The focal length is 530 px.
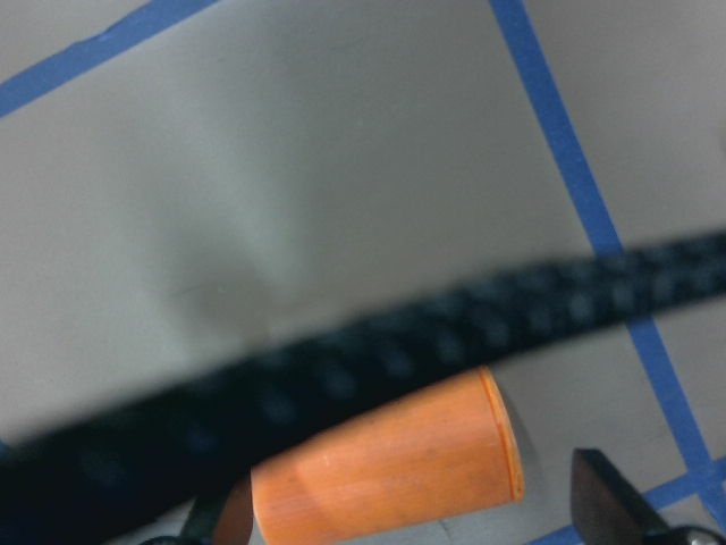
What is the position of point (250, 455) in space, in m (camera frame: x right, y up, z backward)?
(-0.036, -0.056, -0.162)

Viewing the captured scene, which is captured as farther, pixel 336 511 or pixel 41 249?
pixel 41 249

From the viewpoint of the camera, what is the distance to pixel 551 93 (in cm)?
18.1

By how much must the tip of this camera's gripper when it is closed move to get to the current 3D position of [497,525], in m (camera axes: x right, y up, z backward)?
(0.040, -0.042, -0.048)

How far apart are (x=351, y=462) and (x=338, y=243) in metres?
0.075

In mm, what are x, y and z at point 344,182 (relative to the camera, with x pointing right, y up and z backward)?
(-8, 33, -186)

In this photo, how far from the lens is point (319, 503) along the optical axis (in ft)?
0.515

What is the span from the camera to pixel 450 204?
7.35 inches

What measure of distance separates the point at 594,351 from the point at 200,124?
164mm

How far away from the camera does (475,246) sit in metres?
0.189

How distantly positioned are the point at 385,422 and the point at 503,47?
130mm

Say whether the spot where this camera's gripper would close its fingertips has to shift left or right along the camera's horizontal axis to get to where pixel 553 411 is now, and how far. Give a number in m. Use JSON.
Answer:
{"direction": "right", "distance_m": 0.059}

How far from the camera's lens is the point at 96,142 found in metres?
0.183

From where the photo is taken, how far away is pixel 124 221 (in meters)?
0.187

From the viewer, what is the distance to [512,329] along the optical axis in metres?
0.195

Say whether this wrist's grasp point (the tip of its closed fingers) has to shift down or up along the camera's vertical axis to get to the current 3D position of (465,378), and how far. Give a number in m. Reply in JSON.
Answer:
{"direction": "up", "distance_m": 0.024}

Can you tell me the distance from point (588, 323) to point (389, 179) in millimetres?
90

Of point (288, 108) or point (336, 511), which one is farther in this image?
point (288, 108)

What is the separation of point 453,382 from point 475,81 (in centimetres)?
10.2

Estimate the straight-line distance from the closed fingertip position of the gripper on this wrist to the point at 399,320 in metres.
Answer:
0.053

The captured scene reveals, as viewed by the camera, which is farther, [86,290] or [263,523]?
[86,290]

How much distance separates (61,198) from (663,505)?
0.255m

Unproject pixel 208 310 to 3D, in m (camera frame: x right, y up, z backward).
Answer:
(-0.058, -0.013, -0.193)

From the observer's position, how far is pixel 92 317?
193mm

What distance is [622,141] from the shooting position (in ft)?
0.601
